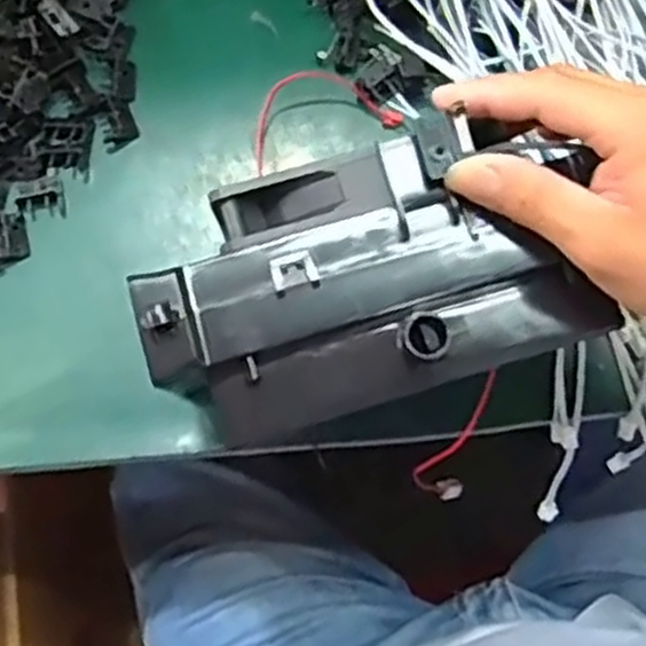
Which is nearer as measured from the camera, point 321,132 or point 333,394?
point 333,394

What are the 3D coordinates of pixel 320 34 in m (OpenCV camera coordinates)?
(-0.002, -0.164, 0.483)

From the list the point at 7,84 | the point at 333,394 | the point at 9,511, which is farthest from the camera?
the point at 9,511

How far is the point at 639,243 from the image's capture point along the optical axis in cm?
28.7

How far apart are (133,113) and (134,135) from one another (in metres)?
0.013

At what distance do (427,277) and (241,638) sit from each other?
1.252 ft

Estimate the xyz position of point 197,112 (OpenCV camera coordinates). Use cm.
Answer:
(-7.0, -11.9, 48.4)

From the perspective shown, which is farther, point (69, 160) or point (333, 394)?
point (69, 160)

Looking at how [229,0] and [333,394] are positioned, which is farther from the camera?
[229,0]

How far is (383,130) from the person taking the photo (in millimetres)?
479

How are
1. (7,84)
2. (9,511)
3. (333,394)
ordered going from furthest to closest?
(9,511)
(7,84)
(333,394)

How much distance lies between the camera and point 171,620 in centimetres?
63.8

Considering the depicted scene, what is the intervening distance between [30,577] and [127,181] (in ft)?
1.195

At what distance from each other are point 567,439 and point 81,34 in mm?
337

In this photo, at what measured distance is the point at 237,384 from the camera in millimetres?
326

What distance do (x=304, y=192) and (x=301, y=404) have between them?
7.8cm

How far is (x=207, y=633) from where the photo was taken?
2.062ft

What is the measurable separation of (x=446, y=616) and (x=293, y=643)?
10.3cm

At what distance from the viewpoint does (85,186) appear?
18.65 inches

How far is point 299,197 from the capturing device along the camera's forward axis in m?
0.333

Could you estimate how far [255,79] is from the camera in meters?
0.487

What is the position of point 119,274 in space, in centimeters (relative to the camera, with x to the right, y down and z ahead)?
(-10.8, -2.8, 47.6)

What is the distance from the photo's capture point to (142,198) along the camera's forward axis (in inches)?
18.81
